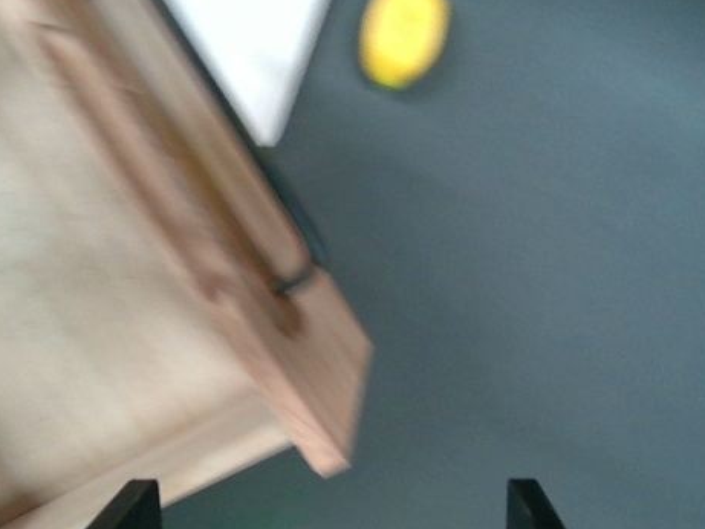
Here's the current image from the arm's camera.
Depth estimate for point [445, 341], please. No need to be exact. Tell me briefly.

Along the camera's viewing axis, point [445, 341] is 56 cm out.

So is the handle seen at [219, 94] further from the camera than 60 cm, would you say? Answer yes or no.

no

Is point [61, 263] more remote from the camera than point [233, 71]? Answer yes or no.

no

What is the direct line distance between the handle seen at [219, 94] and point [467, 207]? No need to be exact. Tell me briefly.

Measured point to point, the handle seen at [219, 94] and point [467, 207] are 30 cm apart.

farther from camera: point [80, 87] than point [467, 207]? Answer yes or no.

no

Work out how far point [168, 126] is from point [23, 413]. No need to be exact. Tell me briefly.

The real-world distance between point [168, 126] and point [23, 413] is approximately 23 cm.

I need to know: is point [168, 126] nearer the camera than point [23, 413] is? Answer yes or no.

yes

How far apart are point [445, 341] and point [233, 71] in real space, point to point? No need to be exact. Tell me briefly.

The actual distance between point [445, 341] and point [233, 71] is close to 31 cm.

